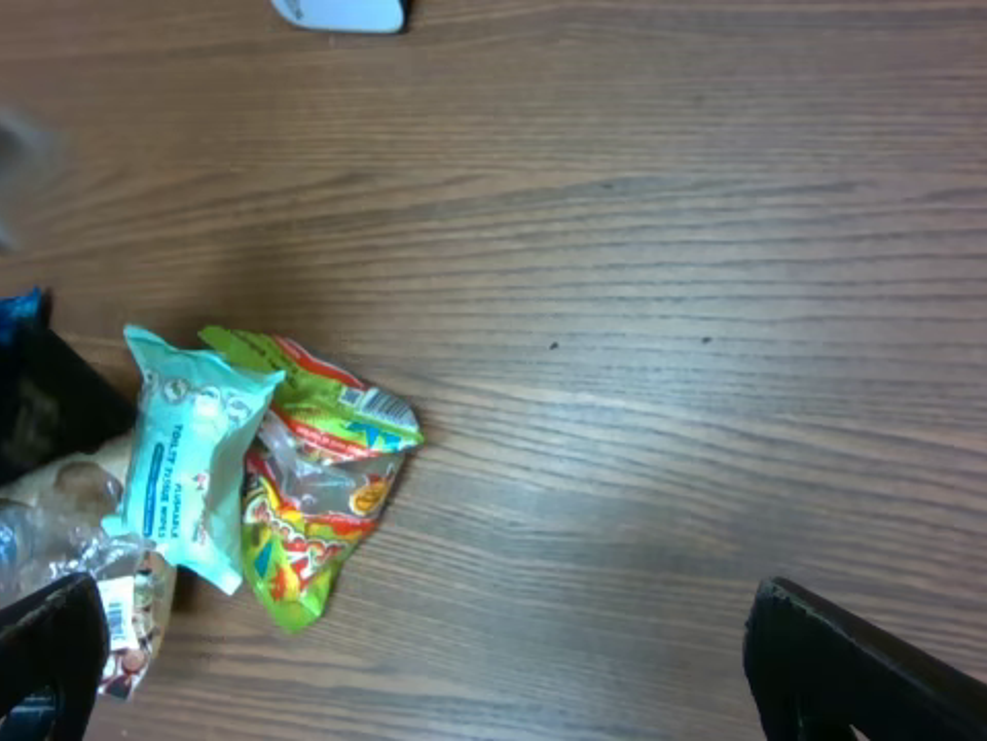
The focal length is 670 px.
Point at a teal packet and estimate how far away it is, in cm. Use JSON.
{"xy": [206, 398], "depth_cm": 32.1}
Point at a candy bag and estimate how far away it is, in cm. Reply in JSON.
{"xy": [338, 431], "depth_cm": 35.3}
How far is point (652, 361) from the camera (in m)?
0.348
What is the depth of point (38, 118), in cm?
50.4
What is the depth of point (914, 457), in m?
0.308
